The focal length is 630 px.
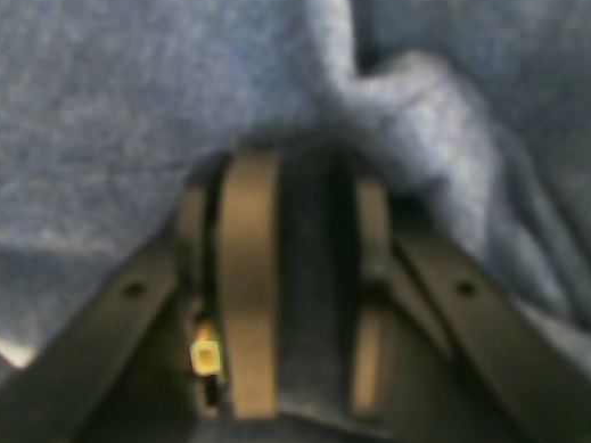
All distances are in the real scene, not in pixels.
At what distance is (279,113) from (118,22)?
3.2 centimetres

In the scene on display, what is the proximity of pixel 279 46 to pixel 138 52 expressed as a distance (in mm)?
25

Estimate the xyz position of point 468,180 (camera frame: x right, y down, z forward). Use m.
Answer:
(0.028, -0.007, 0.101)

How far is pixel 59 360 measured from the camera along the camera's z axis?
70mm

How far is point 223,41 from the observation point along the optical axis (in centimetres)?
10.6

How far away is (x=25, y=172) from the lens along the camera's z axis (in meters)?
0.113

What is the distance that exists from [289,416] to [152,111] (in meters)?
0.061

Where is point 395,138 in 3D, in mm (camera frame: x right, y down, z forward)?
(16, -13, 99)

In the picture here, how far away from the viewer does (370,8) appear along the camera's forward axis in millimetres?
110

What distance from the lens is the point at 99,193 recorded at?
0.113 m

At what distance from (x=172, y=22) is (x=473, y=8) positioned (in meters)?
0.051

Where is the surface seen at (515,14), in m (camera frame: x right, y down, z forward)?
(0.036, -0.034, 0.103)

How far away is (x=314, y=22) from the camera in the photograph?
10.1 centimetres

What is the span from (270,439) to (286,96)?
62 millimetres

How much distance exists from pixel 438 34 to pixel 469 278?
46 mm

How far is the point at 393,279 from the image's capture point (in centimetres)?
8.8

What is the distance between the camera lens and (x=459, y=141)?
0.101 m

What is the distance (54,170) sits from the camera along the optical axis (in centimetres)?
11.3
